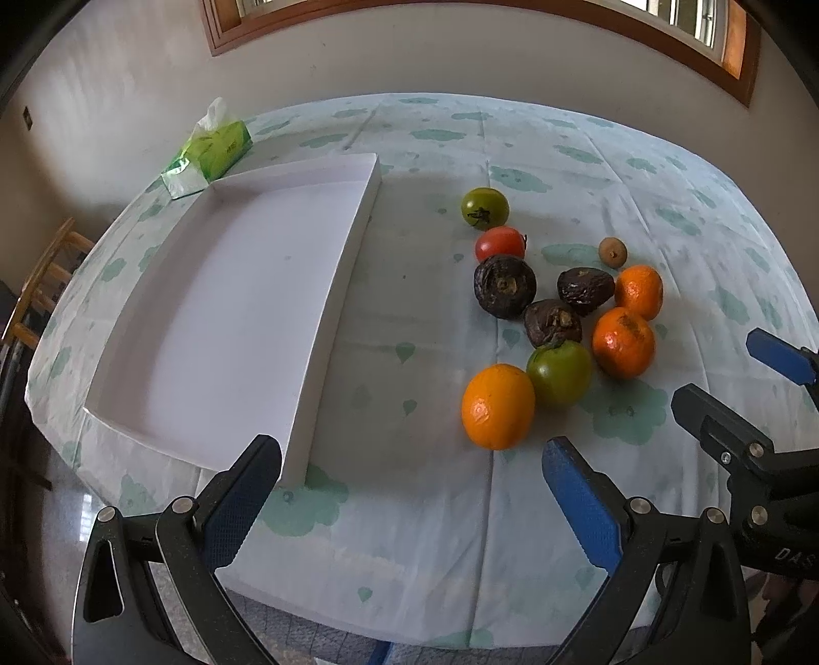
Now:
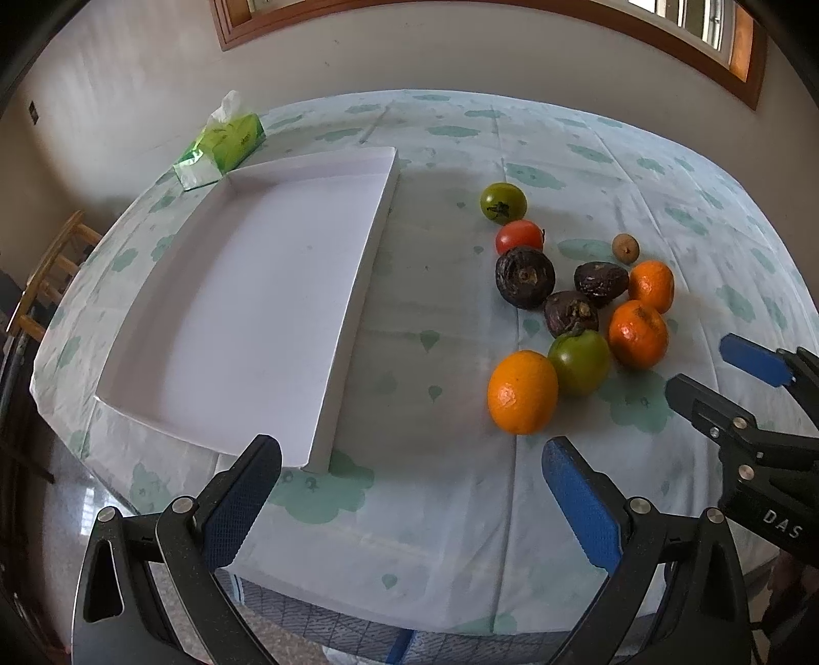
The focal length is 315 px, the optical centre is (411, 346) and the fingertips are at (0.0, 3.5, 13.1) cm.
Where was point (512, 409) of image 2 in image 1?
[484, 425]
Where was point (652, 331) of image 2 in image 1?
[637, 340]
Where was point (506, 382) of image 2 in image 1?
[479, 397]
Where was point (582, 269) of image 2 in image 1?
[566, 276]
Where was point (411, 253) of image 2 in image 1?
[389, 262]
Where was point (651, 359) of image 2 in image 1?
[637, 368]
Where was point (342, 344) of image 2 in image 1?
[316, 356]
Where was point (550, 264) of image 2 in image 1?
[531, 272]
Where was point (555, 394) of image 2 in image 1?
[531, 409]
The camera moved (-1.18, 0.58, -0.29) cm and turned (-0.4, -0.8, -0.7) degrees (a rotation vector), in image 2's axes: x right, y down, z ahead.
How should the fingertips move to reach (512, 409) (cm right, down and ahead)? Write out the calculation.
Match in image 1: (484, 425)
Lens distortion: small
Without the rotation = (484, 425) rotated by (0.4, 0.8, 0.7) degrees = (488, 424)
Parallax in x = 488 - 512 = -24 px
Pixels from centre = 488 - 411 = 77 px
Depth = (focal length * move right - pixels from centre * move ahead) / parallax = (315 * (-1.18) - 77 * (-0.29)) / (-24) = (-371.7 - (-22.33)) / (-24) = -349.37 / (-24) = 14.6 cm
Right of the camera ~ 4.9 cm
Down from the camera ~ 3.1 cm
From the fingertips = (right, down, depth) - fingertips = (4.9, 3.1, 14.6) - (0.0, 3.5, 13.1) = (4.9, -0.4, 1.5) cm
Between the fingers? no
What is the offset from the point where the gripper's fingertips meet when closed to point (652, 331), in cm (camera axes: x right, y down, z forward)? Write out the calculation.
Match in image 1: (637, 340)
Lens distortion: too large to triangulate
Estimated depth ~ 14.3 cm
Right of the camera ~ 13.9 cm
Down from the camera ~ -0.9 cm
From the fingertips = (right, down, depth) - fingertips = (13.9, -0.9, 14.3) - (0.0, 3.5, 13.1) = (13.9, -4.4, 1.2) cm
Between the fingers? no
